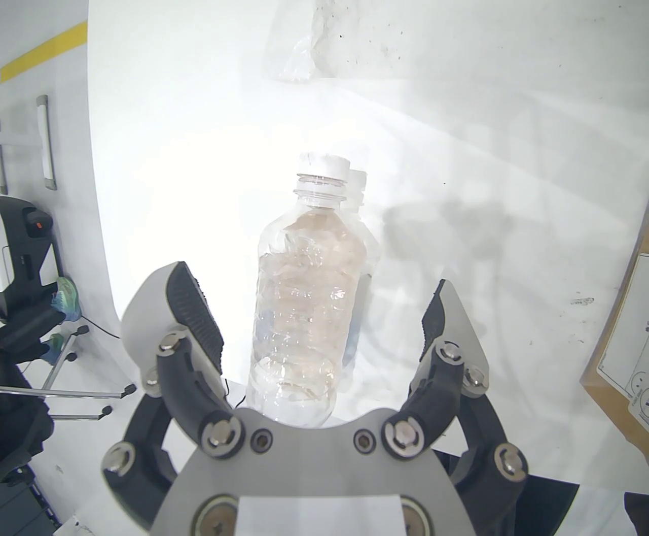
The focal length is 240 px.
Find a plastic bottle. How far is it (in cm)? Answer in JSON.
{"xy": [312, 259], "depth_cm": 13.6}
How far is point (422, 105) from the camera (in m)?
0.14
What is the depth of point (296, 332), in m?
0.14
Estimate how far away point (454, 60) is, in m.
0.13
